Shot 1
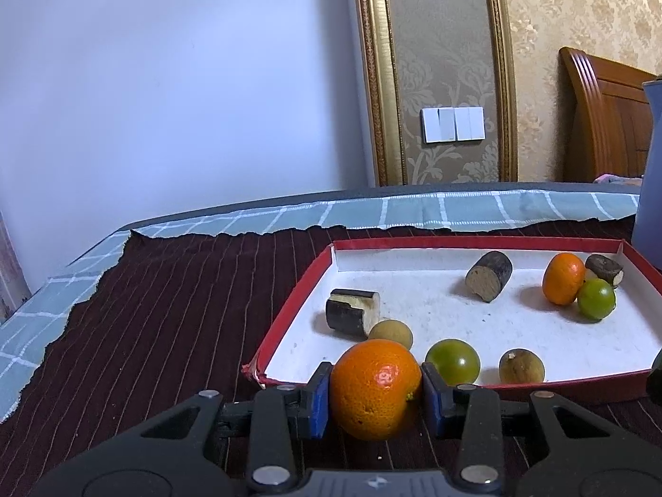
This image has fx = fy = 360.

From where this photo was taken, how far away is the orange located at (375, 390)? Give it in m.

Somewhere near 0.123 m.

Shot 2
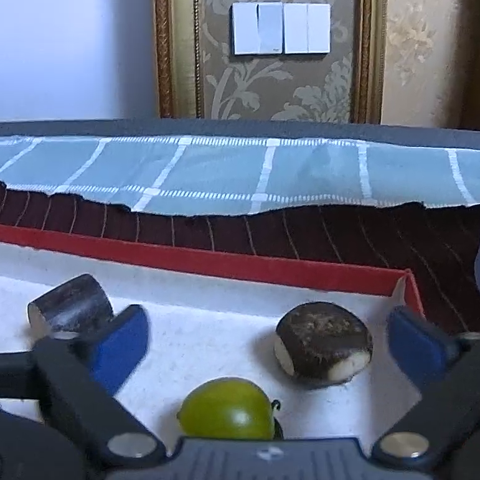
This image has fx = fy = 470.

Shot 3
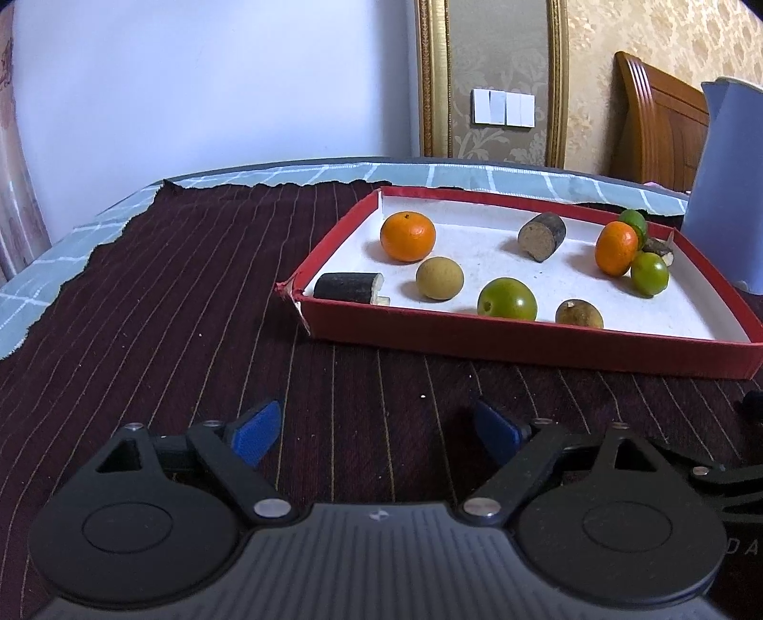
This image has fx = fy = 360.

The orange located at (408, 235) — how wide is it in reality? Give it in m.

Best guess: 0.042 m.

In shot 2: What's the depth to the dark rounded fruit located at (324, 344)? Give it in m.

Roughly 0.187 m.

